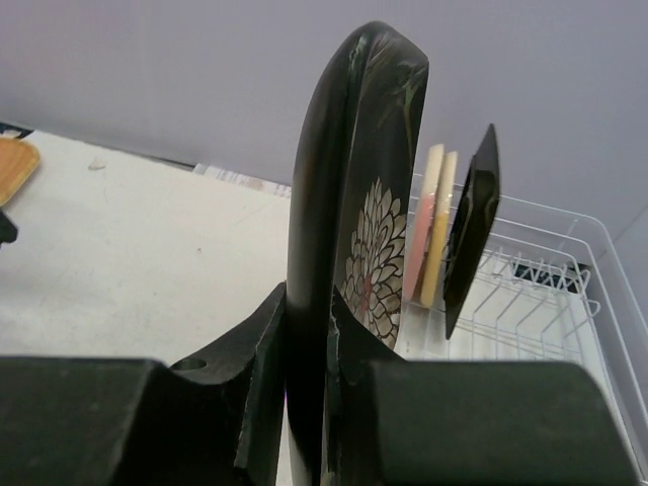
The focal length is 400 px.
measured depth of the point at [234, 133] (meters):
0.68
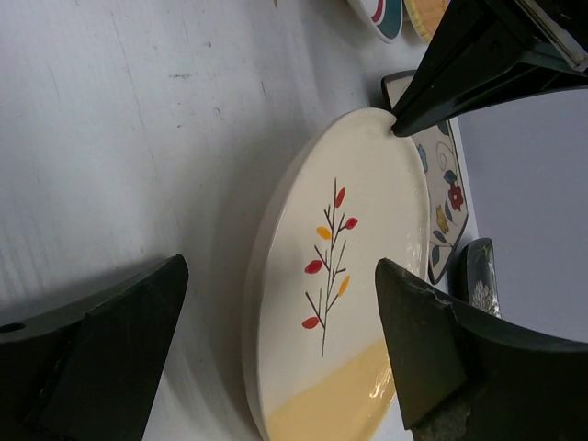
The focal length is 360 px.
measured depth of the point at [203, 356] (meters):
0.16
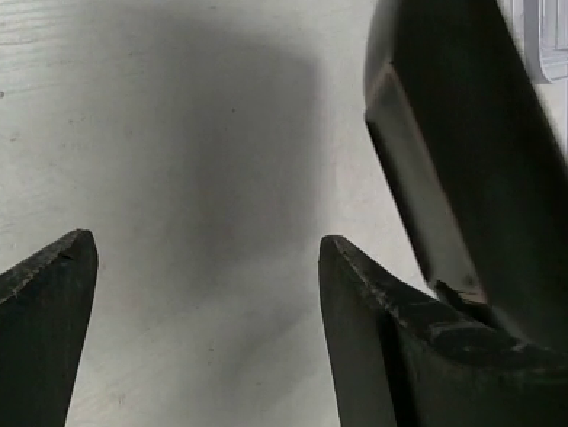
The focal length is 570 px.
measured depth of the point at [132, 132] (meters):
0.30
